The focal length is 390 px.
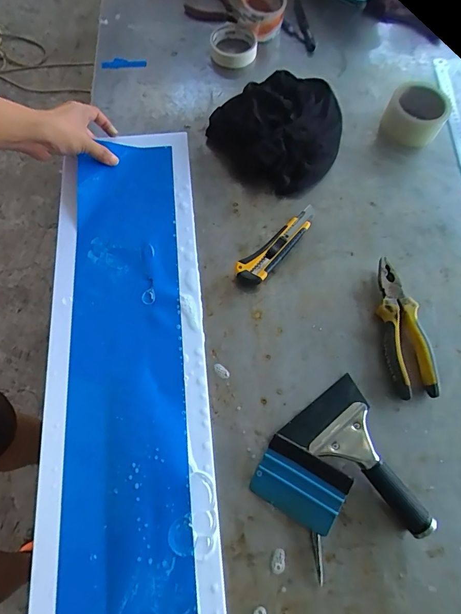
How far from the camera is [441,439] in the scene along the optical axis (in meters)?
0.47

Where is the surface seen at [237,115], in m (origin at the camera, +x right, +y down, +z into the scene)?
(0.011, -0.306, 0.614)

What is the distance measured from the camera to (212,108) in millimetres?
668

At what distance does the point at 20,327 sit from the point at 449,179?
128.2 centimetres

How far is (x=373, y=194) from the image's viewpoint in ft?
1.99

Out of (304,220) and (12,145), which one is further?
(304,220)

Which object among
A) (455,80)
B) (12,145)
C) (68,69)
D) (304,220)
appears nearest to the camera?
(12,145)

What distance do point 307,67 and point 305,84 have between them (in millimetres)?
120

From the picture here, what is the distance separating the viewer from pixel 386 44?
2.478 ft

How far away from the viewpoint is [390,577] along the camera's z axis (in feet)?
1.37

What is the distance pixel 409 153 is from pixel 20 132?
0.58 metres

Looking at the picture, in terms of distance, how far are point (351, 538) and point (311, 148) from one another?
0.53 m

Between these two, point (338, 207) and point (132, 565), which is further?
point (338, 207)

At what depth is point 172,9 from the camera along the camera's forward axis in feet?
2.52

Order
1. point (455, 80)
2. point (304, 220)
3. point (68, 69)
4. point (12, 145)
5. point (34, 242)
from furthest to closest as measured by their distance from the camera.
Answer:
1. point (68, 69)
2. point (34, 242)
3. point (455, 80)
4. point (304, 220)
5. point (12, 145)

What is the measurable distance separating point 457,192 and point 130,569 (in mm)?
682

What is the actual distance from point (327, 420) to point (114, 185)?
0.46 meters

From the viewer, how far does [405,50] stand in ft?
2.56

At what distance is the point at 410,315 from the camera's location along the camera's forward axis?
0.51 metres

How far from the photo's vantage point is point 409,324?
505 mm

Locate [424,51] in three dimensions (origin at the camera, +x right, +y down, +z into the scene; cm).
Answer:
(39.5, -52.2, 78.5)

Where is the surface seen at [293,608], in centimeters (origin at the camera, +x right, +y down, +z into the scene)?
(6.5, 31.6, 40.5)

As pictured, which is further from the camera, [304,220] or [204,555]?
[304,220]
